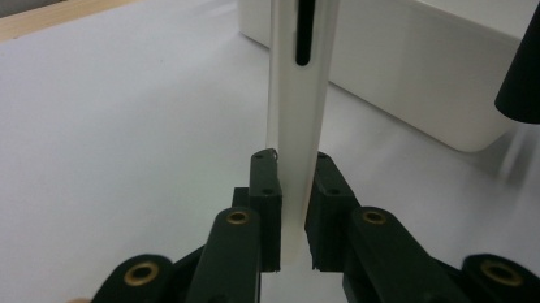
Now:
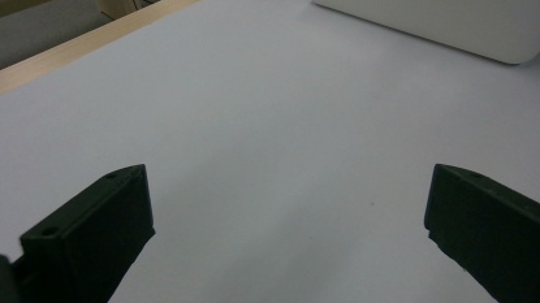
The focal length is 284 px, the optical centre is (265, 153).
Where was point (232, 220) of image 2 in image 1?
out of view
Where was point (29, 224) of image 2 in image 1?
out of view
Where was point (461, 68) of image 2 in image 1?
[400, 147]
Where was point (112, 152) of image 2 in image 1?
out of view
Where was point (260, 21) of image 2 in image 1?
[167, 50]
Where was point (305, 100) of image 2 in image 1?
[184, 184]
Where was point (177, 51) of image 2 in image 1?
[33, 85]
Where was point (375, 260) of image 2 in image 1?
out of view
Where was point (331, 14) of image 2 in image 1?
[258, 51]
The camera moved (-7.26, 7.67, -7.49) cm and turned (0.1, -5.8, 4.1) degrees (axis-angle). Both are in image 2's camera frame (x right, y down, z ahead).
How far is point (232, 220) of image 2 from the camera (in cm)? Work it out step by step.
Match in image 1: out of view, so can't triangulate
Estimated depth ≈ 19.8 cm
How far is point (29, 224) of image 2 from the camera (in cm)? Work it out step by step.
Match in image 1: out of view, so can't triangulate
Estimated depth ≈ 19.7 cm
